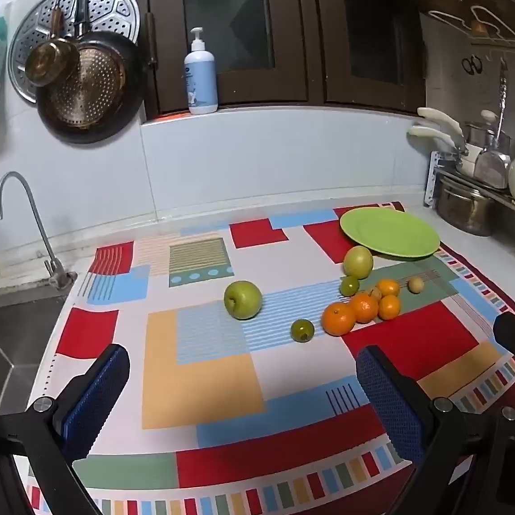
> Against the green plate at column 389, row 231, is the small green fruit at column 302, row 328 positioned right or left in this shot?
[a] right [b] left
b
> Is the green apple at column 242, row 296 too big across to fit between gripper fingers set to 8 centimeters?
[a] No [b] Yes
a
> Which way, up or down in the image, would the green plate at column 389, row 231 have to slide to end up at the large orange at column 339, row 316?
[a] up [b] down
b
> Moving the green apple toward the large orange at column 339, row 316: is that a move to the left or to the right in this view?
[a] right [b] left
a
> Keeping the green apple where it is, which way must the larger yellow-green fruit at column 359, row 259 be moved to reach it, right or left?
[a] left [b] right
a
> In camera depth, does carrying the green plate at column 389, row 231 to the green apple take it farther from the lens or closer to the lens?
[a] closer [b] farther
a
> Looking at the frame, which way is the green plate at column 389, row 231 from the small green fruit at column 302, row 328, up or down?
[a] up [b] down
a
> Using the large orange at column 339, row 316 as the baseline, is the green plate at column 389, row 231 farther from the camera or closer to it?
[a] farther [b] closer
a
